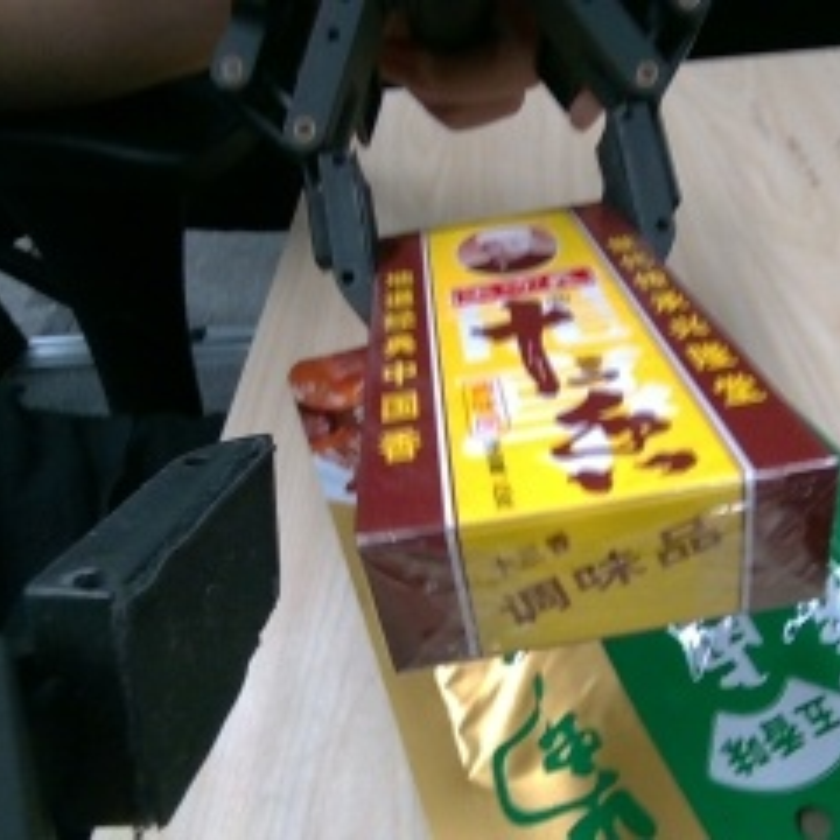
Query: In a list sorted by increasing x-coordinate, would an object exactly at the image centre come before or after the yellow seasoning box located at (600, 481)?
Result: Before.
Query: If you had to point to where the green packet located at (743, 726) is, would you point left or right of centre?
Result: Right.
